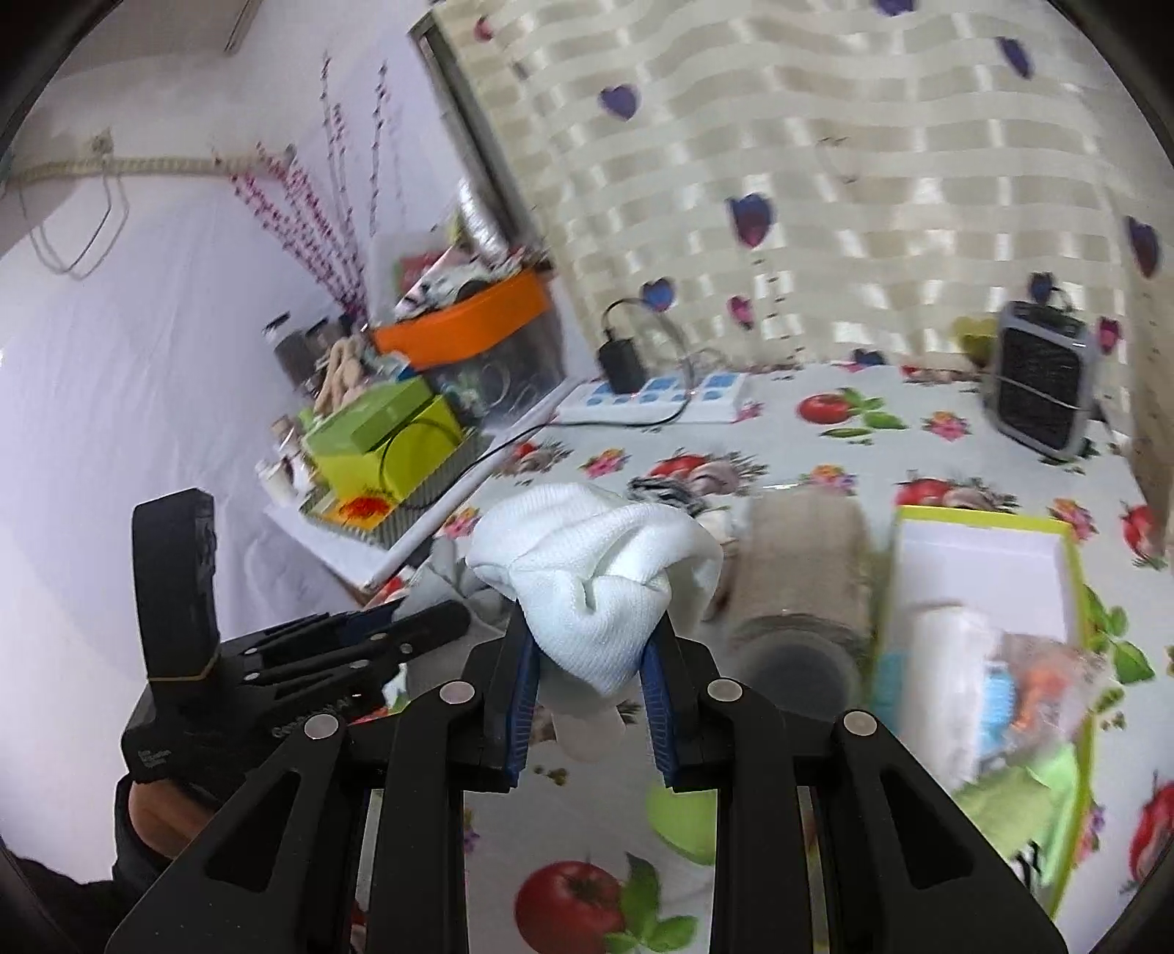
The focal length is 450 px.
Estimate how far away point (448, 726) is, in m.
0.069
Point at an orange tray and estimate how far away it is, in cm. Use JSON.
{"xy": [467, 329], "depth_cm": 58.6}
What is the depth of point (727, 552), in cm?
29.5
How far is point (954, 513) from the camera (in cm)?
24.0
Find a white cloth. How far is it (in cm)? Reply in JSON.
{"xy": [593, 564], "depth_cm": 9.7}
